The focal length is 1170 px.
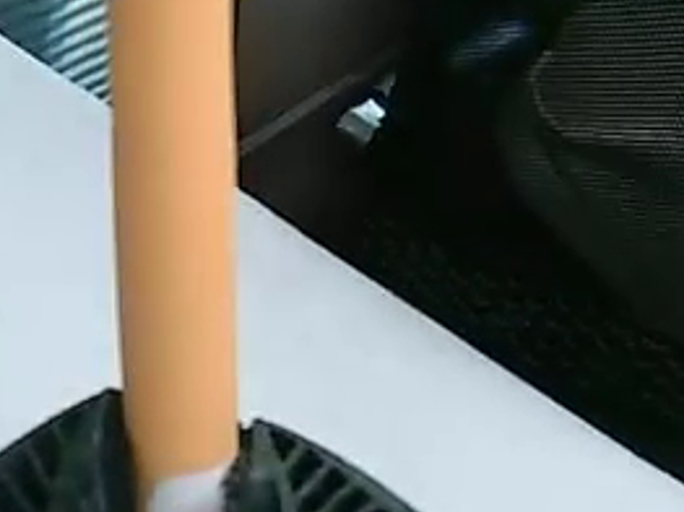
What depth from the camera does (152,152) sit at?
116mm

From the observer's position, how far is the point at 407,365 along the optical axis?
1.708 feet

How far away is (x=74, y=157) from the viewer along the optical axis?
561mm

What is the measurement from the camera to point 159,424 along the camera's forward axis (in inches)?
5.01

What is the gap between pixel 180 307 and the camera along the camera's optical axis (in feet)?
0.401

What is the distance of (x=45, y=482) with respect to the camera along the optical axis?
0.371 feet

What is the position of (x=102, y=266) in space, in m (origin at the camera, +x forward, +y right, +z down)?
(0.513, -0.106, 0.005)

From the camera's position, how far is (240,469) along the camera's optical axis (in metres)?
0.129

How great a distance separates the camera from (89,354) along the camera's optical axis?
0.475 m

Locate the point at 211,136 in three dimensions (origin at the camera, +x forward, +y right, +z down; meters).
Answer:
(0.118, -0.013, -0.012)

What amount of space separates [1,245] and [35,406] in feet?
0.298

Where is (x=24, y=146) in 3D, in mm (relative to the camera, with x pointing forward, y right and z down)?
(556, -153, -53)

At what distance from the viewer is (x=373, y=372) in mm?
510
